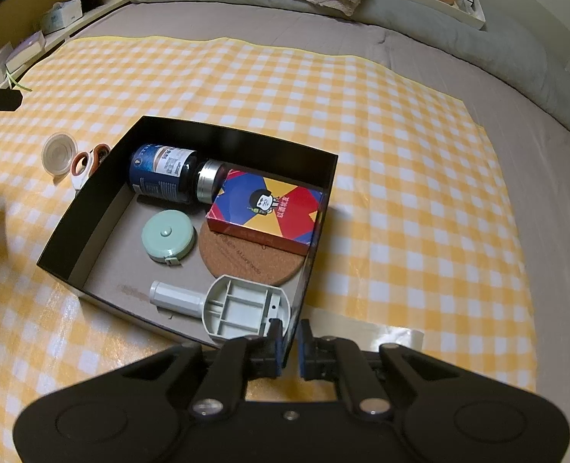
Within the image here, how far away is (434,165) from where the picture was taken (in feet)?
1.006

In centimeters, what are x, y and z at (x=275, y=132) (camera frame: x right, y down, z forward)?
(-1.1, -11.3, 30.9)

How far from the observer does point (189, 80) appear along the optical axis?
0.365m

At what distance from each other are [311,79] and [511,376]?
44.7cm

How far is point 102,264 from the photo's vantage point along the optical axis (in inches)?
8.23

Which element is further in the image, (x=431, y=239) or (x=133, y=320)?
(x=431, y=239)

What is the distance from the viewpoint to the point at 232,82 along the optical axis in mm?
366

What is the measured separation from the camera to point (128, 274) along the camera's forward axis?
0.207 meters

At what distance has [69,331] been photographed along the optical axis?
175mm

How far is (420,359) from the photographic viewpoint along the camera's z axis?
0.254 ft

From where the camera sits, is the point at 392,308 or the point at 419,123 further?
the point at 419,123

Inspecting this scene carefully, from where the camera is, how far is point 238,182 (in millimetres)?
230

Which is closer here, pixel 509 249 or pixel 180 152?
pixel 180 152

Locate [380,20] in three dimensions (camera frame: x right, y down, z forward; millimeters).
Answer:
(252, -585, 591)

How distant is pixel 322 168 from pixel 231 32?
464mm

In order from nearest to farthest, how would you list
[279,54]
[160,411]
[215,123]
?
1. [160,411]
2. [215,123]
3. [279,54]

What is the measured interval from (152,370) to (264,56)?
1.579 feet

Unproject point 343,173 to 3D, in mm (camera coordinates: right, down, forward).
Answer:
(58, -59, 281)

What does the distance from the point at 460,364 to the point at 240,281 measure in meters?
0.192

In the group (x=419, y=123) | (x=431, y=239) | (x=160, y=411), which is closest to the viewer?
(x=160, y=411)

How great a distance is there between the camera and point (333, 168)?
0.671ft

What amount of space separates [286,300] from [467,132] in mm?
397

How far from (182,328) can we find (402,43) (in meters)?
0.750
